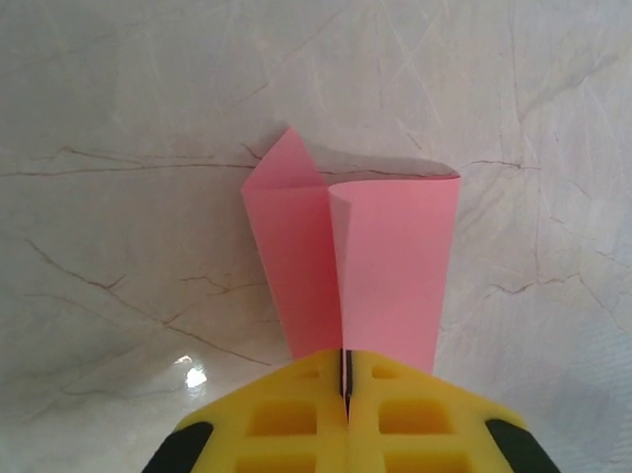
**Question:** The paper near 355,251: still ahead of the fingertips after they advance 2 centimetres in the direction they face?
**Answer:** Yes.

**Question:** My camera shows the paper near 355,251; should I move up or down in this frame to point straight at it?
**Answer:** Up.

